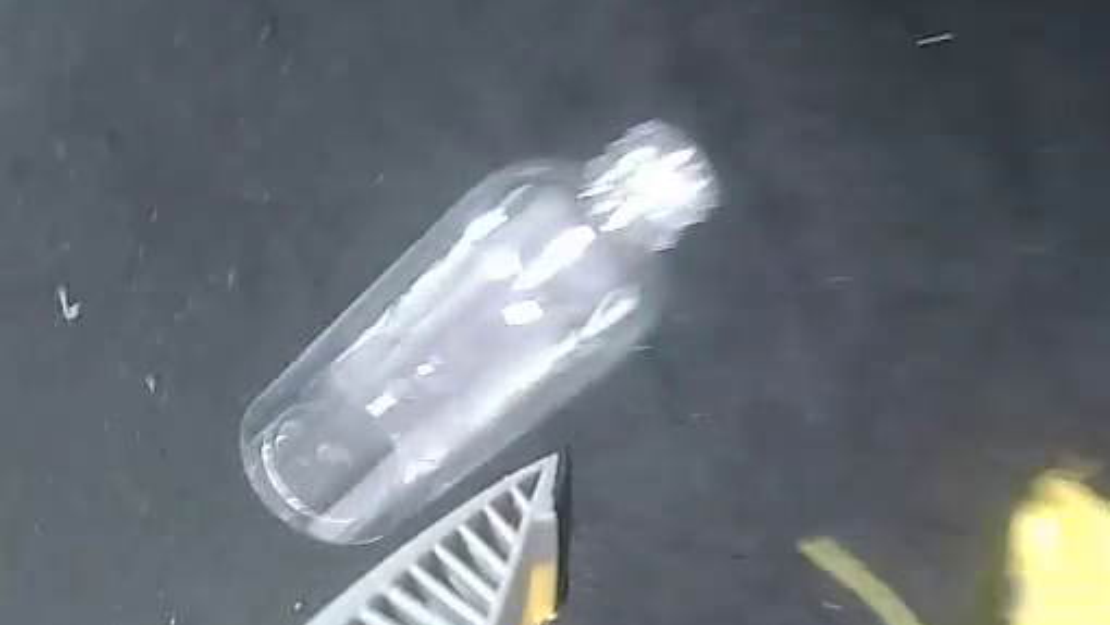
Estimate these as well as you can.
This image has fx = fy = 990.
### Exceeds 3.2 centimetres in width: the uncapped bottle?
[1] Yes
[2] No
[1]

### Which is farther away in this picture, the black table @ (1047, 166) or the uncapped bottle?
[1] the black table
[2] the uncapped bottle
[2]

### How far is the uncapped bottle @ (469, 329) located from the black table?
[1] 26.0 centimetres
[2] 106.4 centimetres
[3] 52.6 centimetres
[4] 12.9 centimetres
[4]

